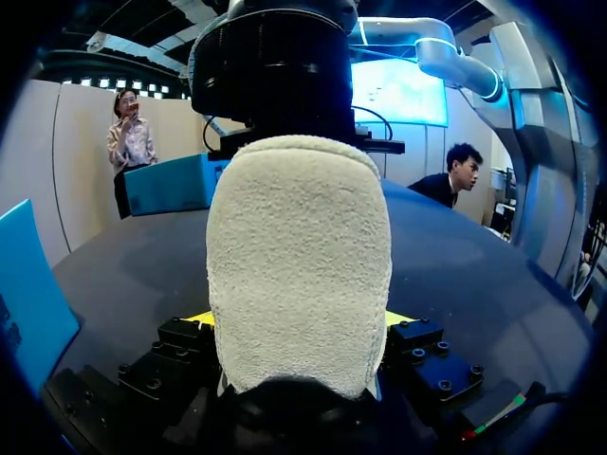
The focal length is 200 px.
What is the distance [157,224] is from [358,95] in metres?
1.903

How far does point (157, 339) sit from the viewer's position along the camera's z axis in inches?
4.51

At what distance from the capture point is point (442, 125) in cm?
114.9

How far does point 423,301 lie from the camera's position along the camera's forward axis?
6.05 inches

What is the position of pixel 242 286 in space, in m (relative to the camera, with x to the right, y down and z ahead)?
(-0.016, 0.015, 0.051)

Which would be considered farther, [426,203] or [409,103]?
[409,103]

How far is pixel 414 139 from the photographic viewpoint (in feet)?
5.856

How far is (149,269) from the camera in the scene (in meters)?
0.209

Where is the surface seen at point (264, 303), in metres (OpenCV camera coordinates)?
(-0.010, 0.019, 0.050)

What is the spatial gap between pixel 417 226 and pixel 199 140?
2931 mm

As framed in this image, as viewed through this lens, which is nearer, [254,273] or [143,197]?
[254,273]

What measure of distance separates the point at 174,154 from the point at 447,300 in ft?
9.197

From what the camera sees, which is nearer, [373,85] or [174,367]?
[174,367]

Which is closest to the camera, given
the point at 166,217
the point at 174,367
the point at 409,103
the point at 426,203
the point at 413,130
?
the point at 174,367

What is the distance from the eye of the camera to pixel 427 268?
201 millimetres

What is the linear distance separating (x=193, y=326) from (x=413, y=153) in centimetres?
238.1

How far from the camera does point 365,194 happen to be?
0.167 feet

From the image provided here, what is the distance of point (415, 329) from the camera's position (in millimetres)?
65

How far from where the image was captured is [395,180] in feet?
6.854

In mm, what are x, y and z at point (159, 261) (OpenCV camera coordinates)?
(-201, 41, 231)

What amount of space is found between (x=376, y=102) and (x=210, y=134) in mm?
2149

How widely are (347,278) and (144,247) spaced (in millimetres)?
358

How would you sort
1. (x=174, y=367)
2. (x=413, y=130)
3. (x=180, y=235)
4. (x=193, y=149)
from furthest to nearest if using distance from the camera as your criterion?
(x=193, y=149), (x=413, y=130), (x=180, y=235), (x=174, y=367)
